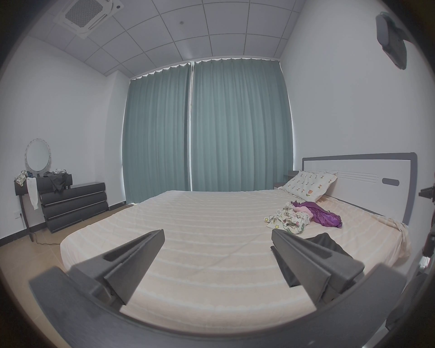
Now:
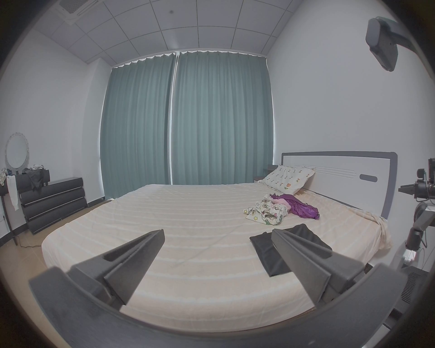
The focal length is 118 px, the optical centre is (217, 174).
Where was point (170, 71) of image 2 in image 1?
[186, 81]
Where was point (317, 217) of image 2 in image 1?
[340, 226]
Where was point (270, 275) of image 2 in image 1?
[290, 286]
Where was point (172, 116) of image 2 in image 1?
[191, 124]
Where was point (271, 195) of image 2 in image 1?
[292, 202]
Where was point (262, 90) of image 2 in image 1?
[278, 94]
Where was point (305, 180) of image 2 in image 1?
[327, 186]
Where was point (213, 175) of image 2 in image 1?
[233, 182]
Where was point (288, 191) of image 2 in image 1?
[309, 198]
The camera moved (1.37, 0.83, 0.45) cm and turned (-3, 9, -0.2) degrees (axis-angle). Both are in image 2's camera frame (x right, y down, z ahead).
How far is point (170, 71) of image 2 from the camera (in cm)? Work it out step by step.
Same point in image 1: (186, 81)
Lens distortion: too large to triangulate
Depth ≈ 161.5 cm
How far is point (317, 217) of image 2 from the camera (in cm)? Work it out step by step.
Same point in image 1: (340, 226)
Lens distortion: too large to triangulate
Depth ≈ 56.8 cm
